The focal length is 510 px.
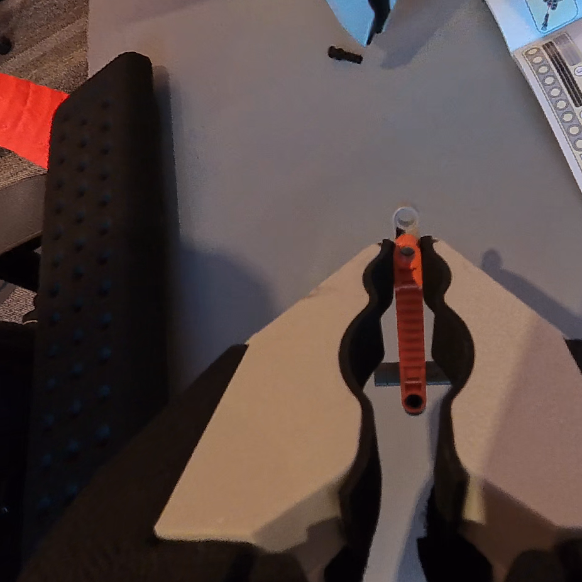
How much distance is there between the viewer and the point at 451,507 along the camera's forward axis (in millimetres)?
71

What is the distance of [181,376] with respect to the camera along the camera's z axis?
31.0 centimetres

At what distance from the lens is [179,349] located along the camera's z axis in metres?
0.318

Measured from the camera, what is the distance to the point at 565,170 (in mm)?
226

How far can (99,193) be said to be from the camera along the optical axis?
14.28 inches

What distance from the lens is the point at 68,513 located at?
76 mm

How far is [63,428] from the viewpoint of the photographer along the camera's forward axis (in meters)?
0.311

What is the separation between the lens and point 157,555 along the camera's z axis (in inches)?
2.66

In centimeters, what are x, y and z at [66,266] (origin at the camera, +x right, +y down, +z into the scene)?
(-13.2, -1.6, 36.0)

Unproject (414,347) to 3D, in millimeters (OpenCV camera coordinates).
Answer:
(38, 17, 147)

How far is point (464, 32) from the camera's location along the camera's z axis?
0.287m

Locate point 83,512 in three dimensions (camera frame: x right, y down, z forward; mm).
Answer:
(-25, 29, 75)
